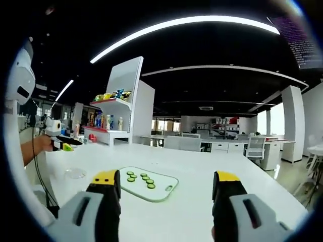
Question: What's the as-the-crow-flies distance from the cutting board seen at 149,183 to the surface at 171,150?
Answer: Roughly 77.6cm.

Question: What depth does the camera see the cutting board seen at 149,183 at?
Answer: Roughly 36.3cm.

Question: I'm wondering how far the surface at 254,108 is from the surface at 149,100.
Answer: Roughly 555.6cm.

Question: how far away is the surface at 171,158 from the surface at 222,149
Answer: Roughly 184.8cm.

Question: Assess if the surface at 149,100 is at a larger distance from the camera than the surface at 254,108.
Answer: No.

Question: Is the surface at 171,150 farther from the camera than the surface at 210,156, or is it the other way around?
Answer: The surface at 171,150.

